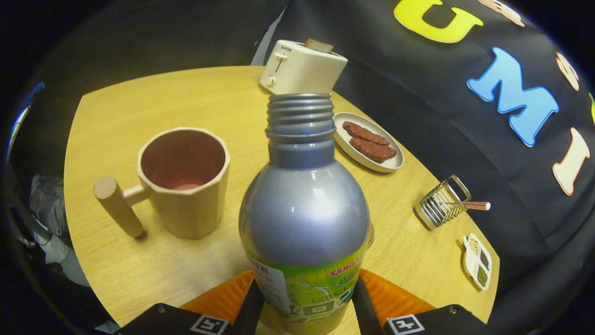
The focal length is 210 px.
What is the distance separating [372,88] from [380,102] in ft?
0.21

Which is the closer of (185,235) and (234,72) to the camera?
(185,235)

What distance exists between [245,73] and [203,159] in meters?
0.57

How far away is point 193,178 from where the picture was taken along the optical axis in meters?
0.23

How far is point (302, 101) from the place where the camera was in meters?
0.08

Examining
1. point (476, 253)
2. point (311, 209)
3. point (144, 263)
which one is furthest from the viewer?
point (476, 253)

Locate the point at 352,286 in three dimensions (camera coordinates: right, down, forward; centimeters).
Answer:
(3.1, 7.7, 9.6)

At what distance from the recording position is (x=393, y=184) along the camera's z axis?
38.5 cm

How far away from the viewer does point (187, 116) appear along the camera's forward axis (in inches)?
14.97

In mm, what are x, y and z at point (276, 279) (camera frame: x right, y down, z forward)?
(-11, 58, 81)

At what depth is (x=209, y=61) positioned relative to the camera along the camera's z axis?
0.80m

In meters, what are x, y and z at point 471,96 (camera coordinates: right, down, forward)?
(0.533, -0.283, 0.438)

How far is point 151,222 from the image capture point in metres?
0.20

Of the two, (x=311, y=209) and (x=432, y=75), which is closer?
(x=311, y=209)

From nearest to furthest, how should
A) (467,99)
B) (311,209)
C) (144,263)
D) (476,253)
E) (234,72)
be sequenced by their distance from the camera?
(311,209)
(144,263)
(476,253)
(467,99)
(234,72)

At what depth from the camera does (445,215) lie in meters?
0.31

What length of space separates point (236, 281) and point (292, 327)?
5.9cm

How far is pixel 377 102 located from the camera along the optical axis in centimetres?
68.3

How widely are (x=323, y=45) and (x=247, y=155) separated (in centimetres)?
43.9

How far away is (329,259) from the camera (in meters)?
0.07

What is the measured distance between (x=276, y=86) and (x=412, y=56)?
0.48 m

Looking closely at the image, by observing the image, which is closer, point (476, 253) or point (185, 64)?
point (476, 253)

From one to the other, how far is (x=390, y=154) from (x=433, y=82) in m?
0.39
